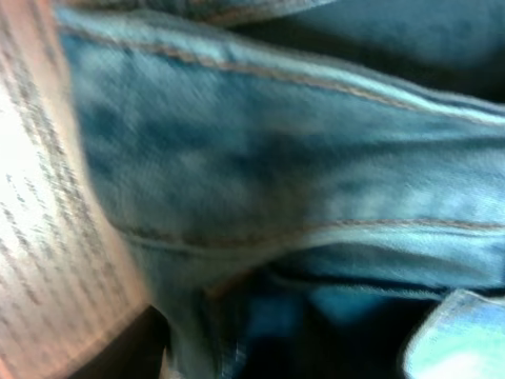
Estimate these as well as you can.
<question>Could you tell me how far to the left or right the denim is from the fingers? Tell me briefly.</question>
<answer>Close to 2.5 centimeters right.</answer>
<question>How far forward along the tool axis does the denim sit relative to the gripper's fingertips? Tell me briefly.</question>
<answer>Approx. 0.8 centimeters.</answer>
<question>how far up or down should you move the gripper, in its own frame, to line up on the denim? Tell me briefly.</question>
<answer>That's 3.6 centimeters up, gripper frame.</answer>
